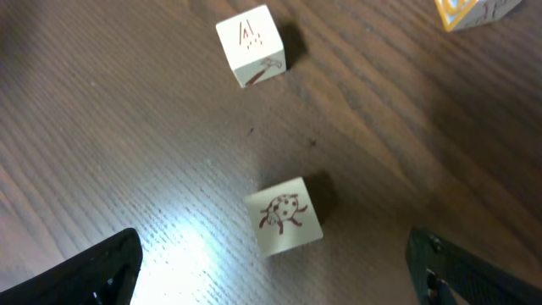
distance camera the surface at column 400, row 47 16.9 cm
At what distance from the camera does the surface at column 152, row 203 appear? 17.1 cm
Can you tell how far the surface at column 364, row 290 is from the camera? 15.0 cm
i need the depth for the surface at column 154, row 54 18.7 cm
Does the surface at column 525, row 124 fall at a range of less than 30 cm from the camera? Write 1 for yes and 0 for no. 1
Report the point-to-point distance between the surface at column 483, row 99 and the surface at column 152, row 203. 20.7 cm
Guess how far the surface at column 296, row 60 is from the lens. 17.5 cm
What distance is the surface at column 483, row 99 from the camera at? 15.9 cm
